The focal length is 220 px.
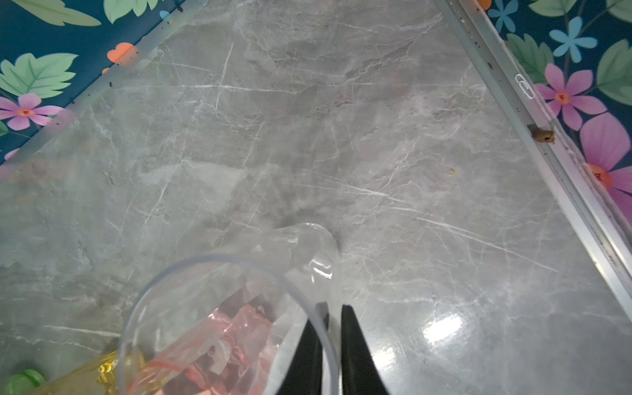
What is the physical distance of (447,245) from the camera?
19.7cm

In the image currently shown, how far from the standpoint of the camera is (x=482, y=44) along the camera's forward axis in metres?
0.238

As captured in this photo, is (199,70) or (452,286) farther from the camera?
(199,70)

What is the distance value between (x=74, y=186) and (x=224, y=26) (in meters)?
0.246

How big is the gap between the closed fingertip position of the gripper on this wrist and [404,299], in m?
0.136

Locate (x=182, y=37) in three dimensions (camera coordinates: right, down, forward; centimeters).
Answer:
(-15.7, -15.2, 23.4)

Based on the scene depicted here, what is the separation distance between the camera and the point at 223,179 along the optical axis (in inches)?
9.03

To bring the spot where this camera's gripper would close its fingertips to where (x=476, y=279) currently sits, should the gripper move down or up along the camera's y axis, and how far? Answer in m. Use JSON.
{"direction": "down", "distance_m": 0.022}

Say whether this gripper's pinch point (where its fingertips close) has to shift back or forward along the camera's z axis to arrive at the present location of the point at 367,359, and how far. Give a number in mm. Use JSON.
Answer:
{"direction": "back", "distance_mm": 29}

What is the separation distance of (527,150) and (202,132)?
0.303 meters

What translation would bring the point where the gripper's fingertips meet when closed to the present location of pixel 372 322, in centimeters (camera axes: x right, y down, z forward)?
(4.1, 6.5, 11.4)

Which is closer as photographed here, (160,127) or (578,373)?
(578,373)

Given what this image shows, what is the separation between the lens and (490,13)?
0.234 meters

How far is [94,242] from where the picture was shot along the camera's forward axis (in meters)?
0.256

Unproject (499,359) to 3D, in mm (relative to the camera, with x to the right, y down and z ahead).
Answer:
(146, 137, 192)

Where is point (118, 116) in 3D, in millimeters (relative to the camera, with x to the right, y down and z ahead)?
(-238, -77, 248)

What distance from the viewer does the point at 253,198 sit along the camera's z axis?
0.737 ft

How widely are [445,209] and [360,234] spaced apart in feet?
0.255

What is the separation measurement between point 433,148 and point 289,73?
0.151 meters

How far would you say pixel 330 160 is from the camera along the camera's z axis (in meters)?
0.211

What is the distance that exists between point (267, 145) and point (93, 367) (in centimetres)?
29.0

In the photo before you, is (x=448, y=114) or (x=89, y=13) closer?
(x=448, y=114)

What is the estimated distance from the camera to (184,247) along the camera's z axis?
0.238 m

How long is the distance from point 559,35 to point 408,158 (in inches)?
6.15

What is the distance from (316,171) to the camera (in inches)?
8.42
